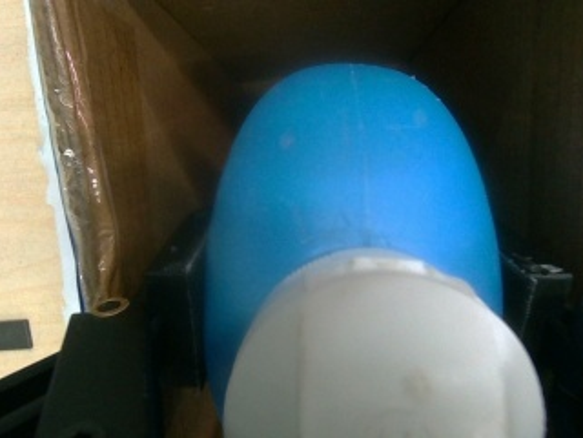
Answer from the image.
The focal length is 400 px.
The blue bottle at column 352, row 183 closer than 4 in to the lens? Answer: Yes.
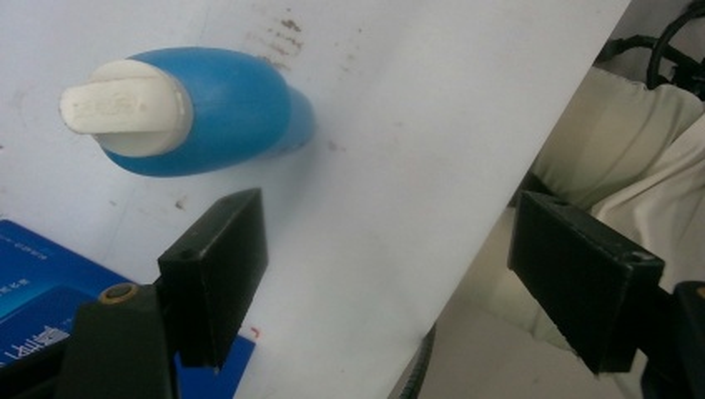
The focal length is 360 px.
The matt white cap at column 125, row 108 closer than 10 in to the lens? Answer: Yes.
